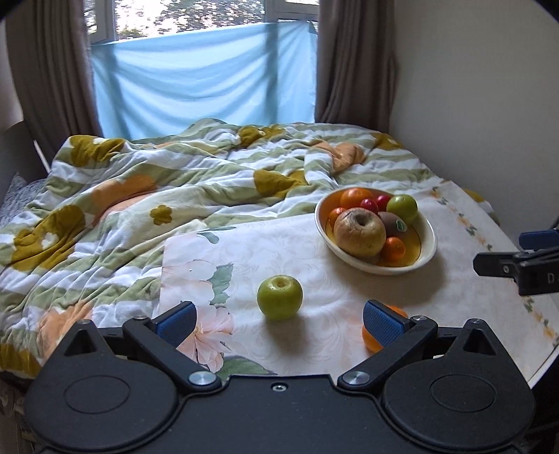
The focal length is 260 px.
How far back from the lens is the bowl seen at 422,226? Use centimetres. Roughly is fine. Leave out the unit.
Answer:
39
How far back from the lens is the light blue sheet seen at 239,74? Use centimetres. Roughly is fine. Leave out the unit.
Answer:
125
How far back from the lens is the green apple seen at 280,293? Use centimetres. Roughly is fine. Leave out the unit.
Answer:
27
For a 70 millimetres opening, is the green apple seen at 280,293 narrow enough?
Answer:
Yes.
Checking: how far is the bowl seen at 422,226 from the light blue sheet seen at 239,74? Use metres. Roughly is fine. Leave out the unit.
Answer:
1.35
